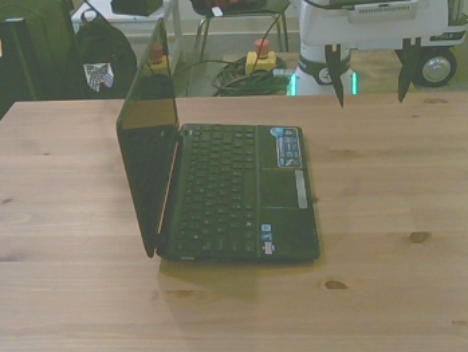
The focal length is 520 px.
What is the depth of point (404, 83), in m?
0.736
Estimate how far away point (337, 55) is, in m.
0.718
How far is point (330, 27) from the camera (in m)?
0.693
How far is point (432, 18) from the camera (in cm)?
68.6
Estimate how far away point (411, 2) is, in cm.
67.9
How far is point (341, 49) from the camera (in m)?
0.714
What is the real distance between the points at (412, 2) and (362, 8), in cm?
6.4
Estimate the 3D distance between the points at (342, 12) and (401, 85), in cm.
13.9
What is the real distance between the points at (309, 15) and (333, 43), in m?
0.056
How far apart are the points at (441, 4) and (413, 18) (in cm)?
3.8
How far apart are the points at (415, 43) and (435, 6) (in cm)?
5.6
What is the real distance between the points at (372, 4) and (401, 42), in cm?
7.6
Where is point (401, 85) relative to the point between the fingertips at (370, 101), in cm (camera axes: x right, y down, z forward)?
3.8, -2.1, -2.4
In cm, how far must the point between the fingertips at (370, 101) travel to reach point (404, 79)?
5.7
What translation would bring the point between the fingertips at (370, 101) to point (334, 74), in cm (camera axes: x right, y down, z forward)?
-5.8, -3.6, -3.0
